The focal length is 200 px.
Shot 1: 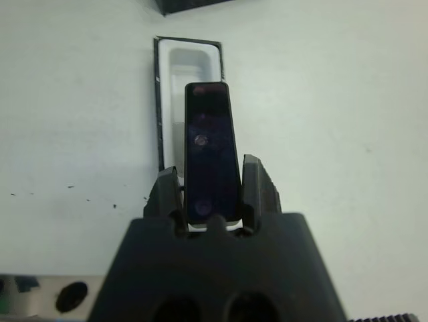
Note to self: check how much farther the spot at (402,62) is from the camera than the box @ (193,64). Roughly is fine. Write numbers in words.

Six centimetres

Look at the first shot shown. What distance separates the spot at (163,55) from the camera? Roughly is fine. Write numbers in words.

Fourteen centimetres

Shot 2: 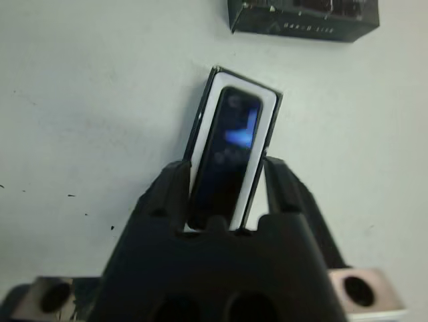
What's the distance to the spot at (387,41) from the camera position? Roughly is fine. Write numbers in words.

Eighteen centimetres

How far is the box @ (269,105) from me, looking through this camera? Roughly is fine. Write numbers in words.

Thirteen centimetres

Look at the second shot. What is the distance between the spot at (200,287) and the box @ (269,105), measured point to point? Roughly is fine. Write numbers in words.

Eleven centimetres

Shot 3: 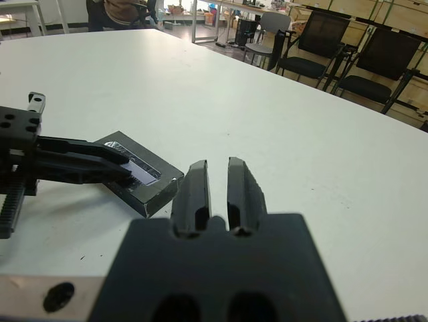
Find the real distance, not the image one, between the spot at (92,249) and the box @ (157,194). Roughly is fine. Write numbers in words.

Seven centimetres

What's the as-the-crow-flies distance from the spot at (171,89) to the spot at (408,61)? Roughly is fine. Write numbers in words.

Two hundred forty-three centimetres

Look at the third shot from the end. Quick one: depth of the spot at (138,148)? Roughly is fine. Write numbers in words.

Fifteen centimetres

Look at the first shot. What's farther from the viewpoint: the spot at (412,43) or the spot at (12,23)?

The spot at (412,43)

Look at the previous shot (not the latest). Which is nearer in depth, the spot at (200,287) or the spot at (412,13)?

The spot at (200,287)

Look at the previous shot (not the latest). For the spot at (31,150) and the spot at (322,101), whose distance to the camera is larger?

The spot at (322,101)

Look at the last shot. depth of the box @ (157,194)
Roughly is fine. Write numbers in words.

Nineteen centimetres

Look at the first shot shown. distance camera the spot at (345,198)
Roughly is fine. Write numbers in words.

Eighteen centimetres

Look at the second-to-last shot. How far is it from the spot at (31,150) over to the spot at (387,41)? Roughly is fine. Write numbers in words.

Twenty-nine centimetres

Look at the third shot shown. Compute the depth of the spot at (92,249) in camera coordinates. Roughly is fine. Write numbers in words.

Seventeen centimetres

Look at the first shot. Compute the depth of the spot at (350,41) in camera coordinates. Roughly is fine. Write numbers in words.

Twenty centimetres

